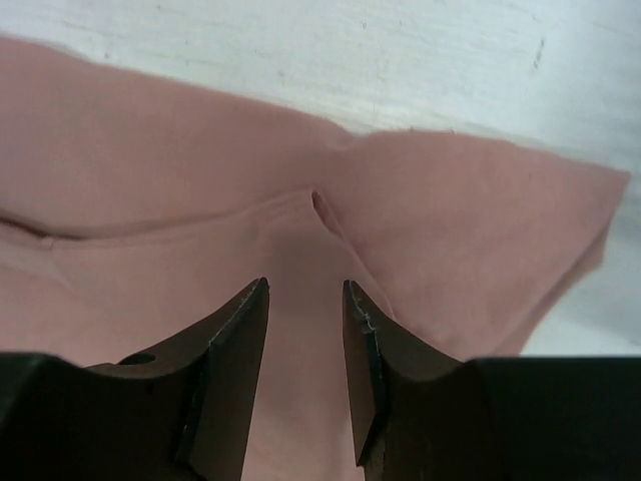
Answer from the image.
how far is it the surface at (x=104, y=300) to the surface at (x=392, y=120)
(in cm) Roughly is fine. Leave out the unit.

17

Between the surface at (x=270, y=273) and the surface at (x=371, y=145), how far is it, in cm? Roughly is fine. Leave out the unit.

8

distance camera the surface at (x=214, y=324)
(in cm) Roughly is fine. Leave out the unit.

10

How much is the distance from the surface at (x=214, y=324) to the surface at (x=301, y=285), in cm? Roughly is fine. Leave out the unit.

9

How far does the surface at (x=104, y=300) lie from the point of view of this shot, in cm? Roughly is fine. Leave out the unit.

20

